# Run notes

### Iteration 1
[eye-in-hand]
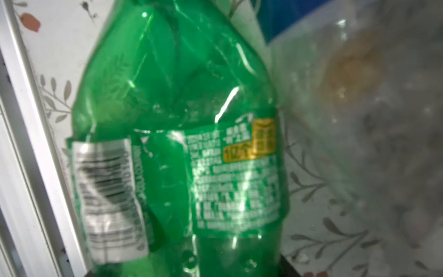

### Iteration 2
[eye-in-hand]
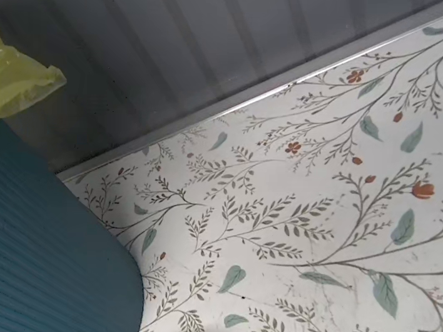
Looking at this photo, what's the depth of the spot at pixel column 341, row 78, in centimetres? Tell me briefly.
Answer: Looks like 47.7 cm.
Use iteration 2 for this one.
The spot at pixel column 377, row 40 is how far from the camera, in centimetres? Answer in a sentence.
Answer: It's about 49.3 cm away.
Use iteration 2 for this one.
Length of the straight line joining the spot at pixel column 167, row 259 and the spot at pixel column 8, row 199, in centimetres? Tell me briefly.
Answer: About 20.4 cm, straight-line.
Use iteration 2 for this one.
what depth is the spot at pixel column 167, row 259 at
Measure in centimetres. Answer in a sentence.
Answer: That's 43.8 cm.
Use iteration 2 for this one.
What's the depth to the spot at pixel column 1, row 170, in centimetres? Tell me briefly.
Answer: 26.6 cm.
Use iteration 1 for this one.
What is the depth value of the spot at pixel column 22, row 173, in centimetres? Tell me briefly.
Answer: Estimated at 10.0 cm.
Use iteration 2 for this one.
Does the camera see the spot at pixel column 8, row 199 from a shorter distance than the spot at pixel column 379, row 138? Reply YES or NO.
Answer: YES
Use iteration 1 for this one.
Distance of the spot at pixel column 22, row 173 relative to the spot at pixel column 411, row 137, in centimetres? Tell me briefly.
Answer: About 17.4 cm, straight-line.
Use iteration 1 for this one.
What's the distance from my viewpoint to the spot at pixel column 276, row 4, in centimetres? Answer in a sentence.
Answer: It's about 8.4 cm away.
